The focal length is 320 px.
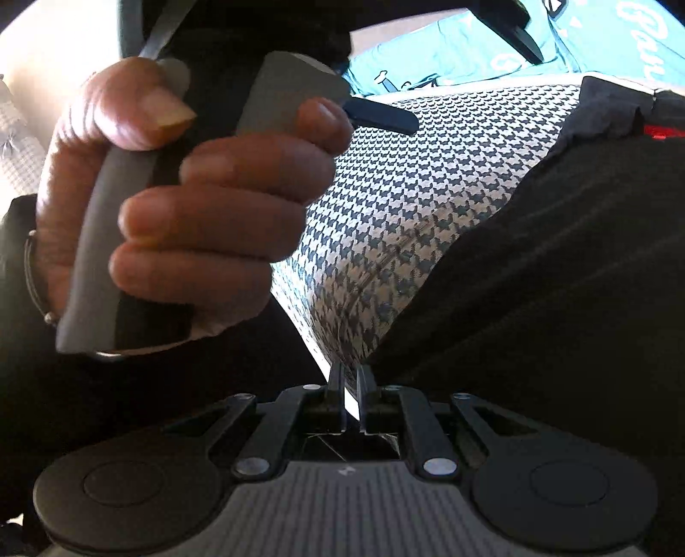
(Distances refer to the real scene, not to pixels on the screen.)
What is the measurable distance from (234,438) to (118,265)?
0.053 metres

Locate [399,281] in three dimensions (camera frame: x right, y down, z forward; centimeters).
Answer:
(3.6, -1.1, 21.2)

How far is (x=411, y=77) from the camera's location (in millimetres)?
623

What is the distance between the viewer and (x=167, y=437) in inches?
2.39

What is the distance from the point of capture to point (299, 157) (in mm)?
80

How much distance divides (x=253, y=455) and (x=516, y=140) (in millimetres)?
380

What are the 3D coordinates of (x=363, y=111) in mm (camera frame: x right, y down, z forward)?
(10, -104, 156)

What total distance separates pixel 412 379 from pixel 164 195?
0.144 m

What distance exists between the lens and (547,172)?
21.8 cm

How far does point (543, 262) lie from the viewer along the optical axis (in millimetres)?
156

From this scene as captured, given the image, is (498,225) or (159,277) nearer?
(159,277)

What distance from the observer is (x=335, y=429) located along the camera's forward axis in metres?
0.091

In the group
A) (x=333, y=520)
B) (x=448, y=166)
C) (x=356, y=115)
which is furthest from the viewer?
(x=448, y=166)

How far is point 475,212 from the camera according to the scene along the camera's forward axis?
23.1 centimetres

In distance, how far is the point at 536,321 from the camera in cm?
13.5

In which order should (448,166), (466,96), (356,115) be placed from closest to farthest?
1. (356,115)
2. (448,166)
3. (466,96)

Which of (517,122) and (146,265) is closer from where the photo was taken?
(146,265)

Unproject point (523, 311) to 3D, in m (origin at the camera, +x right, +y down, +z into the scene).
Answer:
(0.090, 0.007, 0.143)

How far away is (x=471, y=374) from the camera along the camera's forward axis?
0.466ft

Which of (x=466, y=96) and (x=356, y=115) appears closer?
(x=356, y=115)

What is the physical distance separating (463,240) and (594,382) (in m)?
0.127

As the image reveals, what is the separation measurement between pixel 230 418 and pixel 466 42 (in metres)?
0.716
